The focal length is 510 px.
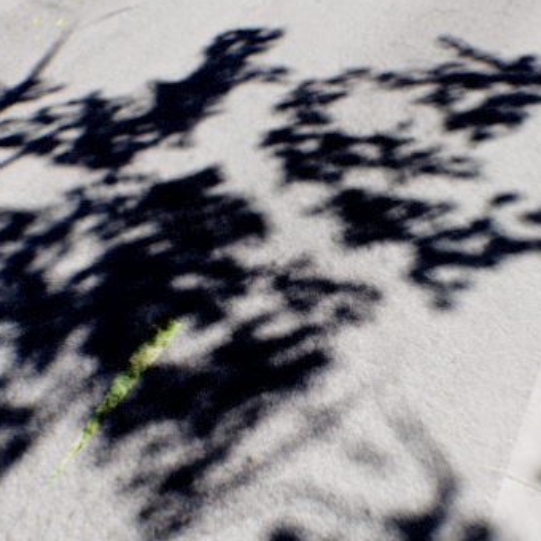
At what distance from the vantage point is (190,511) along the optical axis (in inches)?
99.4

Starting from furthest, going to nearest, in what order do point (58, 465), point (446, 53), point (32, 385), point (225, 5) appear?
point (225, 5) > point (446, 53) > point (32, 385) > point (58, 465)

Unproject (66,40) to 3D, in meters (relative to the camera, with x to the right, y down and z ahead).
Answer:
(-2.28, -2.59, 6.13)

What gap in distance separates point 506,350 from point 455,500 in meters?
0.92

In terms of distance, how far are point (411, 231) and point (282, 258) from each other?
3.03 feet

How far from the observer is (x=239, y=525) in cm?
244

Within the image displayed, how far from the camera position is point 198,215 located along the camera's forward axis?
391 cm

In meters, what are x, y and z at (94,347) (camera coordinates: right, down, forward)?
(-1.07, 0.48, 3.26)

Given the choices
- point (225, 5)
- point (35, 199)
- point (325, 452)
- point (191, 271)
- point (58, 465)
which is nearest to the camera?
point (325, 452)

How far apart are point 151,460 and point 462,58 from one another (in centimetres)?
448

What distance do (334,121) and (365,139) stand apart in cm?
37

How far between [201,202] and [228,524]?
235 centimetres

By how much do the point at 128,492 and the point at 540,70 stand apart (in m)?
4.78

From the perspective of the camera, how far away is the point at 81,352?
10.7 ft

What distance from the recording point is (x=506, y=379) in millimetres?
2694

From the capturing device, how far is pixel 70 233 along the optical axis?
157 inches

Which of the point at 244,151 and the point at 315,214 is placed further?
the point at 244,151

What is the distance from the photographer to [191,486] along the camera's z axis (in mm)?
2606

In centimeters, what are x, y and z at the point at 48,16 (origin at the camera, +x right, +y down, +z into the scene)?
(-267, -308, 663)

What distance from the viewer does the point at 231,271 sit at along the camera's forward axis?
3503 millimetres

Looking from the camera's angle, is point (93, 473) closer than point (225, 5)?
Yes

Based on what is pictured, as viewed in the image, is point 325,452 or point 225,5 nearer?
point 325,452

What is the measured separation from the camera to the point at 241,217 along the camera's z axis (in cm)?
383
